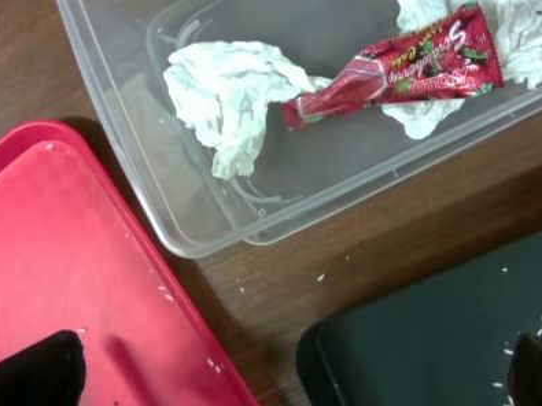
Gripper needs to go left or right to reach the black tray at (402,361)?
right

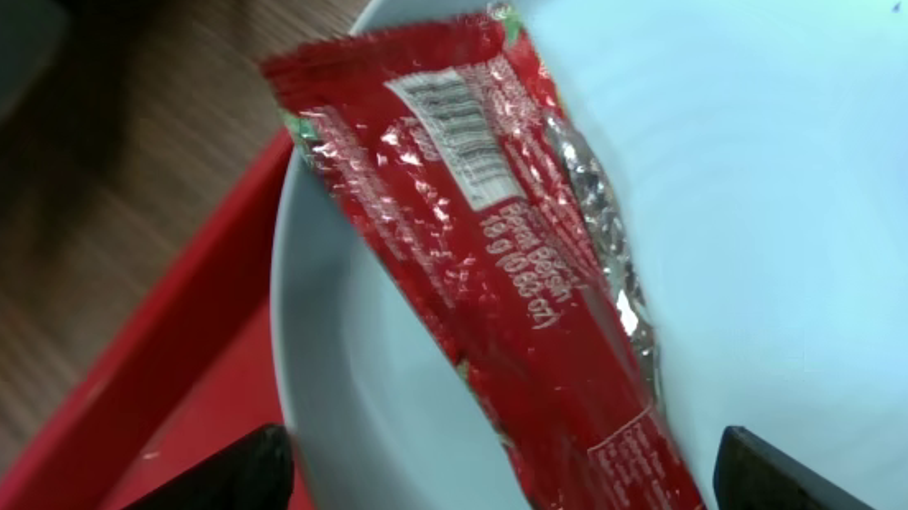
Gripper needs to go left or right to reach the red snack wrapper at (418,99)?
left

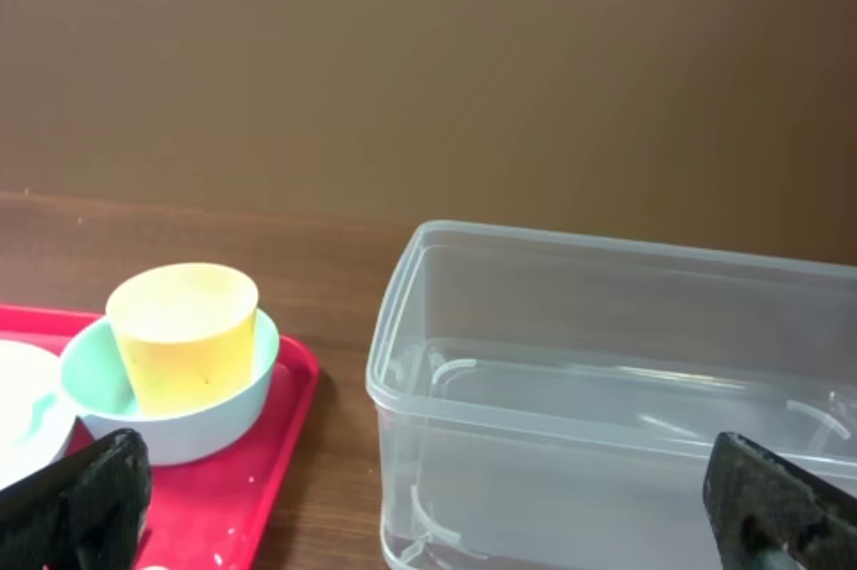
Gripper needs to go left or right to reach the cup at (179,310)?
left

